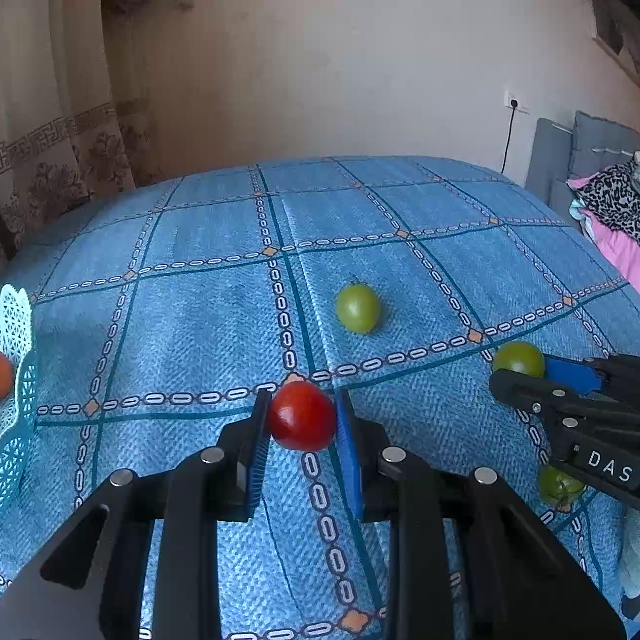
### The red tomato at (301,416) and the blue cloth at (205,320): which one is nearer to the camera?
red tomato

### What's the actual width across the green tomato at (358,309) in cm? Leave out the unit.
2.9

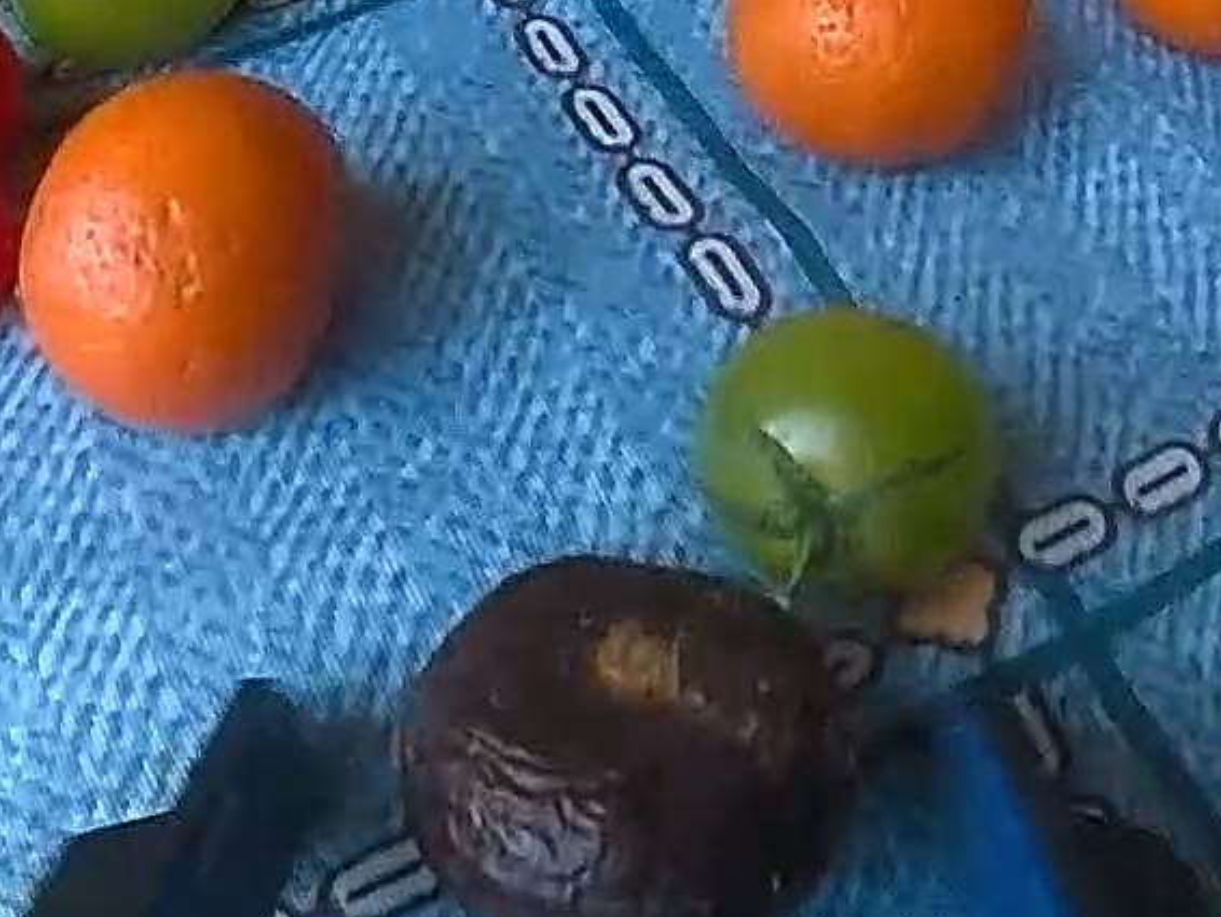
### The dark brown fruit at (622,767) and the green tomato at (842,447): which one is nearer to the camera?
dark brown fruit

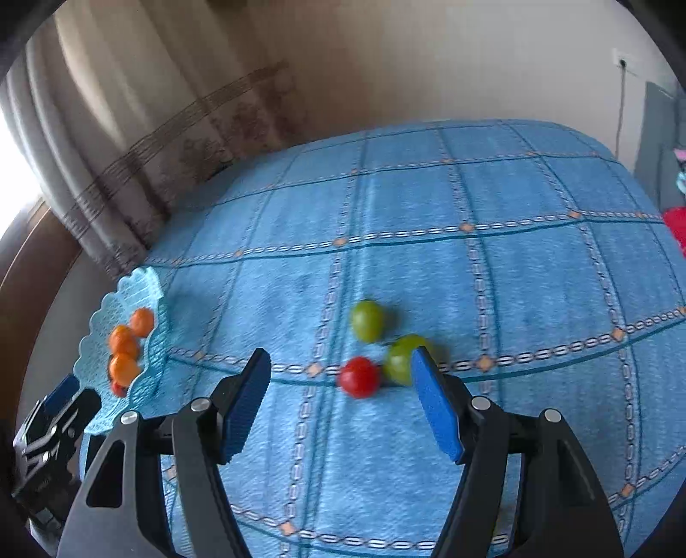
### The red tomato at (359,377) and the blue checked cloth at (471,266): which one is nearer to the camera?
red tomato

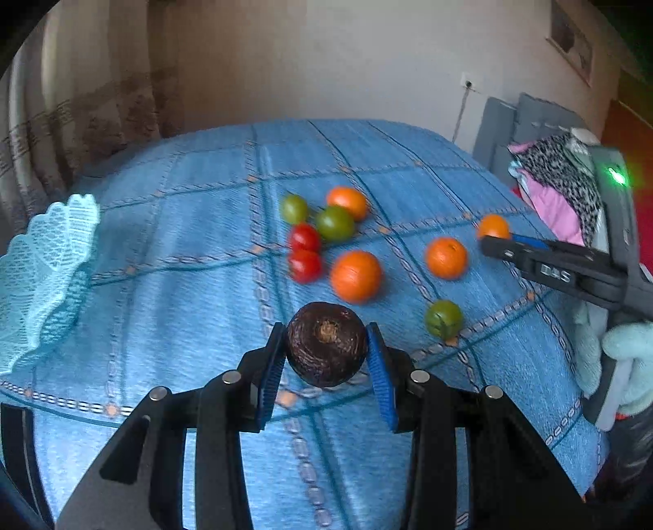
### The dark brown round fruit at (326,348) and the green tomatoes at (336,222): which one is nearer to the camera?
dark brown round fruit

